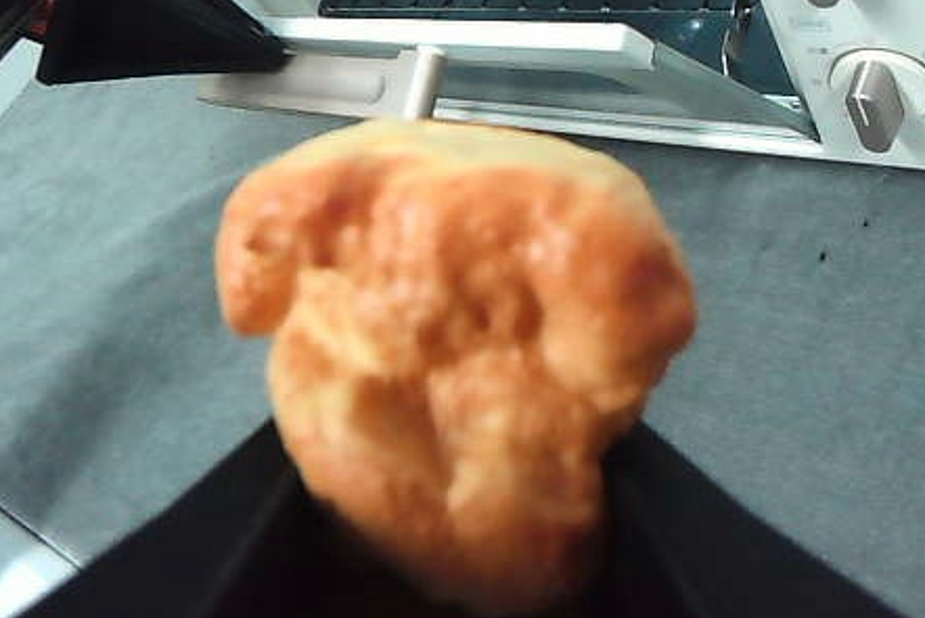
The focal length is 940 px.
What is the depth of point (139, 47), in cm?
39.1
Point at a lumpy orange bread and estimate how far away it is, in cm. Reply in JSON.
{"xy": [457, 352], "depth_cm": 8.5}
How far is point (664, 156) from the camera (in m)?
0.475
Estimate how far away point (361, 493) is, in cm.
8.3
